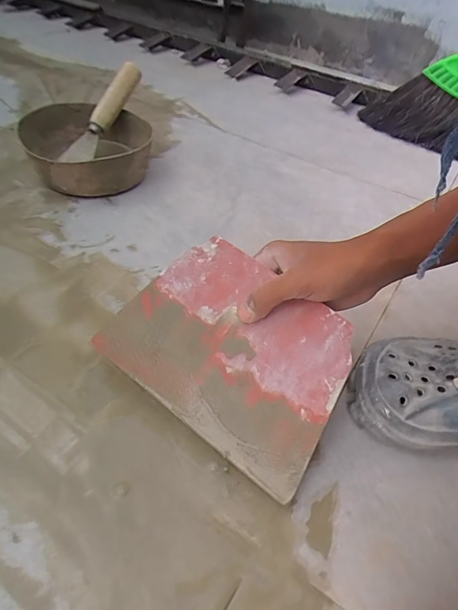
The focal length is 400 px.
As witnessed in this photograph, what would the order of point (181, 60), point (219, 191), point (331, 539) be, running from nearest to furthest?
1. point (331, 539)
2. point (219, 191)
3. point (181, 60)

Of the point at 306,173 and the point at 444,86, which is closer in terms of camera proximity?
the point at 306,173

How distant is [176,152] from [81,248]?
0.301 m

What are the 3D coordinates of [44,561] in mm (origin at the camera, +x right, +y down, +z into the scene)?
(-127, 176, 274)

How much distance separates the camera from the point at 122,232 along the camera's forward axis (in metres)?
0.531

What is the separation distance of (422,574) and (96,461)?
25.8cm

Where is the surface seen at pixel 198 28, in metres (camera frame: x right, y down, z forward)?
(-0.082, -0.757, 1.094)

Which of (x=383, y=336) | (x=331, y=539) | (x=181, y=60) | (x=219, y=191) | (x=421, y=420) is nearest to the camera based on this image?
(x=331, y=539)

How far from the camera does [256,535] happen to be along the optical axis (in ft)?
0.969

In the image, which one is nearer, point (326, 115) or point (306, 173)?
point (306, 173)

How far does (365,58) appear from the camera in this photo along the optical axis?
110.6 cm

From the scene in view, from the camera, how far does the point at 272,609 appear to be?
0.266 metres

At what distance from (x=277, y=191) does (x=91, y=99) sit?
53.7 cm

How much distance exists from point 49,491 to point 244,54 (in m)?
1.126

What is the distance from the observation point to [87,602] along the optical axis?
260mm

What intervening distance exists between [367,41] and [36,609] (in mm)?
1332

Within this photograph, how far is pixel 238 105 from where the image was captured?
2.801ft

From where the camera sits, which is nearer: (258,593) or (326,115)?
(258,593)

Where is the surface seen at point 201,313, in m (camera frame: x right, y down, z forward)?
(-0.024, 0.007, 0.351)

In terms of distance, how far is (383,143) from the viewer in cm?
81.6

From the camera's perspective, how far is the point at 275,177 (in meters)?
0.684

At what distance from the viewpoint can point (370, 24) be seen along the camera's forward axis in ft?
3.497

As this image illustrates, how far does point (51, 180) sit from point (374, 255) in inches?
17.74
